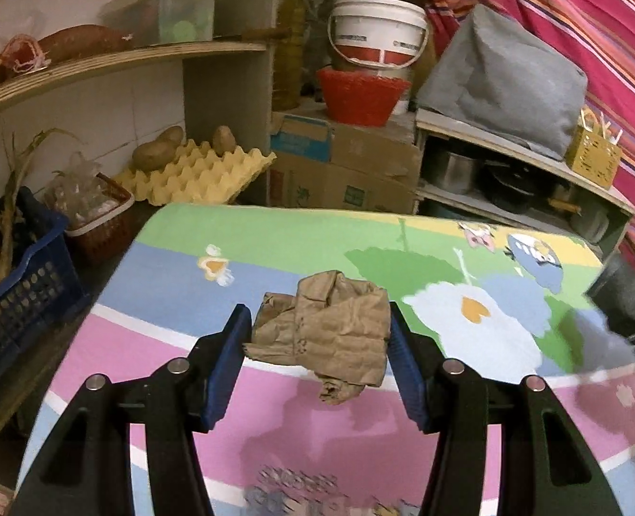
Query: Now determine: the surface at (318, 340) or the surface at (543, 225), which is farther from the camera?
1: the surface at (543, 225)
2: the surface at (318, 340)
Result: 1
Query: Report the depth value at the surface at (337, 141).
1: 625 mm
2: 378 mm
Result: 1
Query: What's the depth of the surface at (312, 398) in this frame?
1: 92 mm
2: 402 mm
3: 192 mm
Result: 3
